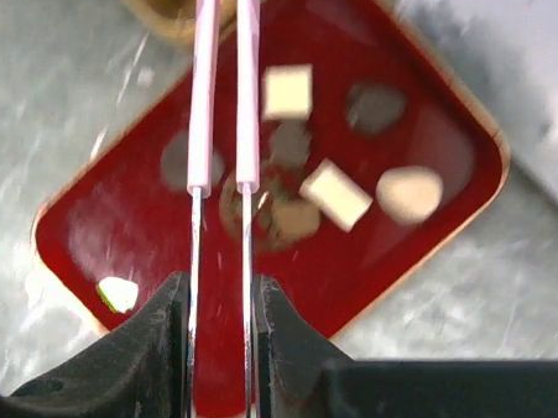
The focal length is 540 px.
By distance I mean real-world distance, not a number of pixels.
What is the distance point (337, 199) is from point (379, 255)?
0.048 metres

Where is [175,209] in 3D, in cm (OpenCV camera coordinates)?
(-6.2, 0.0, 31.4)

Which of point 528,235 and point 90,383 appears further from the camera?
point 528,235

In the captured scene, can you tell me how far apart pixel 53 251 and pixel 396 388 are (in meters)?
0.305

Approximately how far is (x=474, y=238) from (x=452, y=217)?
28 mm

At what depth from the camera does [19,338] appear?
32.0 centimetres

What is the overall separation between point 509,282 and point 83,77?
0.924ft

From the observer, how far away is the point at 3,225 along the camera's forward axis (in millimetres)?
312

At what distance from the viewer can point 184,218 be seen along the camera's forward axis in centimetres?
31.5

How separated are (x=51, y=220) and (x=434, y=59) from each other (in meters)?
0.232

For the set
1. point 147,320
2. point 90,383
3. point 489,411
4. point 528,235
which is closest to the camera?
point 489,411

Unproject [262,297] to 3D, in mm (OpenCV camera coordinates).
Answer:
(-4, 21, 124)

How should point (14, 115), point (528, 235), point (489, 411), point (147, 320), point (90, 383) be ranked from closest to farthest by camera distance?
point (489, 411)
point (90, 383)
point (147, 320)
point (14, 115)
point (528, 235)

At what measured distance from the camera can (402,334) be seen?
0.334m

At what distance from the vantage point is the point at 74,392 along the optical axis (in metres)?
0.068

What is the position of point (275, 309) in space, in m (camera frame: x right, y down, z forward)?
(-0.001, 0.021, 0.114)

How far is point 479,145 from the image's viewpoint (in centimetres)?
31.6

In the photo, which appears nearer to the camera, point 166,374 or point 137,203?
point 166,374

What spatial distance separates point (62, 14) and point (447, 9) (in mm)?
218

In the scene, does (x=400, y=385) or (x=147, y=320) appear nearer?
(x=400, y=385)

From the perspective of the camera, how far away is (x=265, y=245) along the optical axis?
0.320 metres

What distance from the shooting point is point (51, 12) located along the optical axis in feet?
0.983

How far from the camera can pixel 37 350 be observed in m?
0.322
